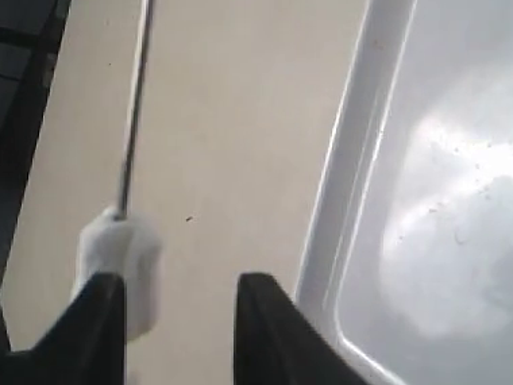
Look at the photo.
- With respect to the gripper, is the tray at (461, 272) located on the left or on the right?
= right
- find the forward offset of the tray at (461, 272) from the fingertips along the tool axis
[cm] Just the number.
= 8.5
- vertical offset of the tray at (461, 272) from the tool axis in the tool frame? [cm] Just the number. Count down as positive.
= 4.2
